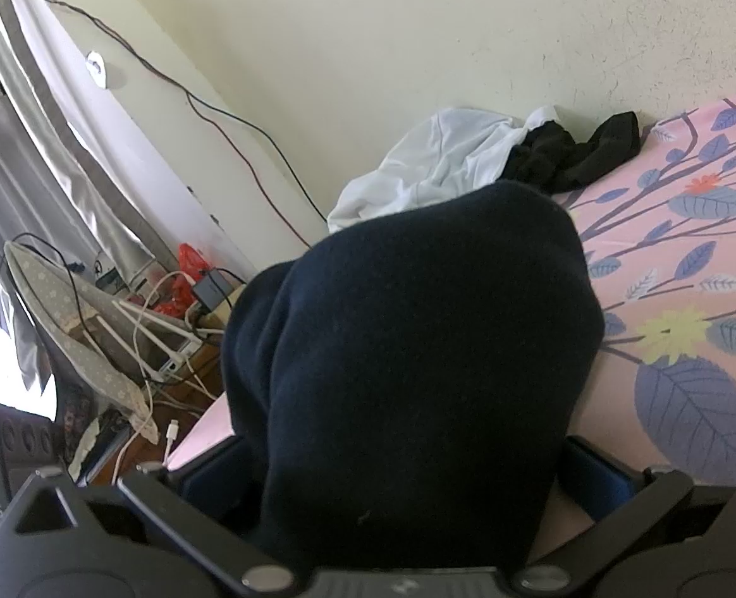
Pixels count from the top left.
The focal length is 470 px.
Q: Is the point at 122,61 farther from the camera than the point at 624,262? Write 1 for yes and 0 for no.
A: 1
Q: What's the camera depth reading for the point at 586,195?
A: roughly 31.7 cm
Q: Report the depth value at the point at 122,179.
A: roughly 90.6 cm
Q: Depth estimate for the point at 673,231, please.
A: roughly 20.5 cm
Q: Estimate the camera's range to the point at 224,5.
A: roughly 54.9 cm
